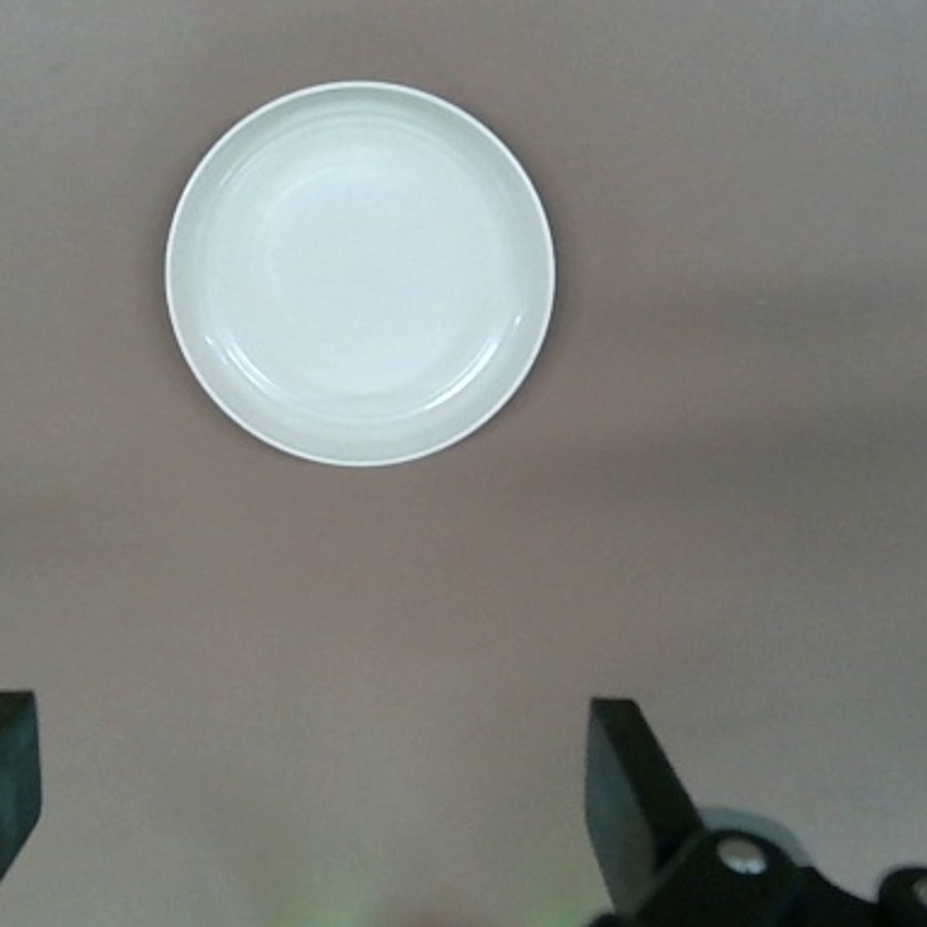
- In this camera frame, is the plate at pixel x=363, y=247 above or below where the gripper is pointing, i.e. should it move up or down?
- Up
- Depth to the plate at pixel x=363, y=247, please.
- 49.1 cm
- What lateral offset do the fingertips have to make up to be aligned with the plate at pixel x=363, y=247?
- Right by 0.4 cm
